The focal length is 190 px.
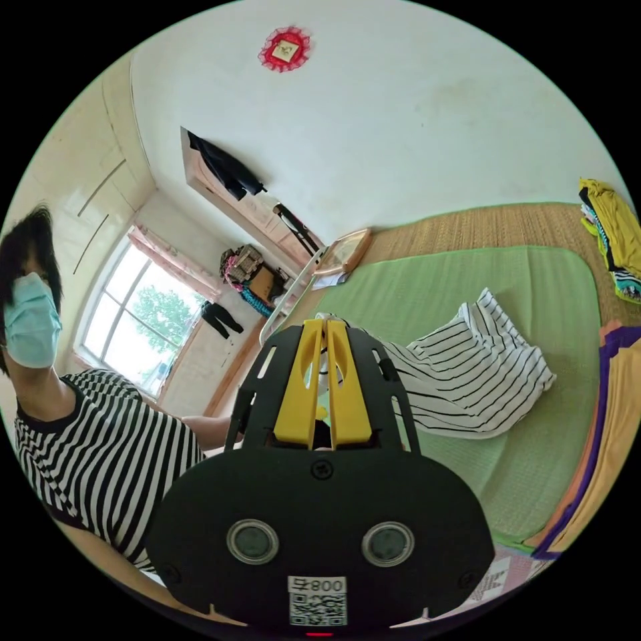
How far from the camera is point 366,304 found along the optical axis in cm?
83.6

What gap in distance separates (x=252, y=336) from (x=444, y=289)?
368.2cm

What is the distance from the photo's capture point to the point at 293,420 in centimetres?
6.4

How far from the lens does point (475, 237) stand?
555 mm

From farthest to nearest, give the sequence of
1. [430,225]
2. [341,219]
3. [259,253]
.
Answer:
[259,253]
[341,219]
[430,225]

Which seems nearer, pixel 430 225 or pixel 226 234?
pixel 430 225

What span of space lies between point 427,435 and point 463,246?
69.2 centimetres

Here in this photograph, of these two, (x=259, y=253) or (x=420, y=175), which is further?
(x=259, y=253)

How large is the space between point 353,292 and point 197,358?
363.1 centimetres

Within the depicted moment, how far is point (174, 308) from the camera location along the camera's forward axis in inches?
116.63

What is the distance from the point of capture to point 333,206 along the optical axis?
1148mm

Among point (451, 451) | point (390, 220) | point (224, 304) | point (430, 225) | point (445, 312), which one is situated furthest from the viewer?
point (224, 304)

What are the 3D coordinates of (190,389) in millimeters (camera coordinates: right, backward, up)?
(-2807, -3232, -1331)

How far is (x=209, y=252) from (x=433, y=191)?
3.667 meters

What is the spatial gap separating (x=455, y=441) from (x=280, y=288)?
2923mm

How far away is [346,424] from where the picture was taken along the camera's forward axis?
0.063m

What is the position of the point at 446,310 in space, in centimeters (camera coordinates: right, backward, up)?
(39.0, -52.6, 5.1)

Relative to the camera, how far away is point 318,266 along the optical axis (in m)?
1.328

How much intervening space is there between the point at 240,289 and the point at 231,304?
86.2 centimetres

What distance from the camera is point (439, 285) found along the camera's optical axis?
0.595 m

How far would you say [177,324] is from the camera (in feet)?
10.003

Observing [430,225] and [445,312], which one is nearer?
[445,312]

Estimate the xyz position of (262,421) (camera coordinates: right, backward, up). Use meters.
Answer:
(-0.023, -0.062, -0.035)
